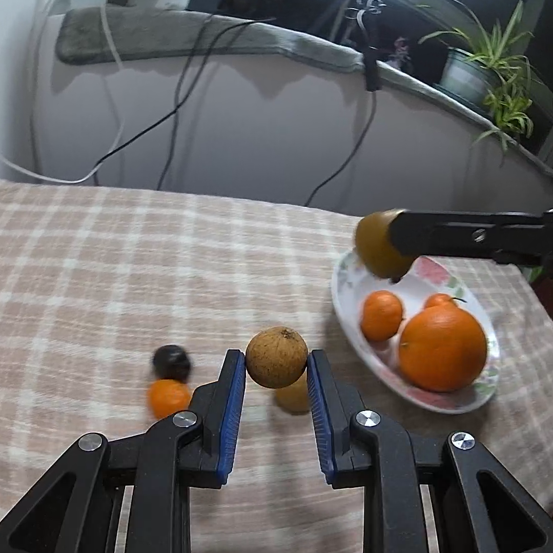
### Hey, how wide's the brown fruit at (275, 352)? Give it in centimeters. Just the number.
2.3

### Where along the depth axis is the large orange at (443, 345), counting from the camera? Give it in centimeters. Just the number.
18.7

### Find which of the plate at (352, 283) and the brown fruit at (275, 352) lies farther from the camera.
plate

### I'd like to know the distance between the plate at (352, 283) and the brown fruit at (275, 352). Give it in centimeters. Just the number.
16.0

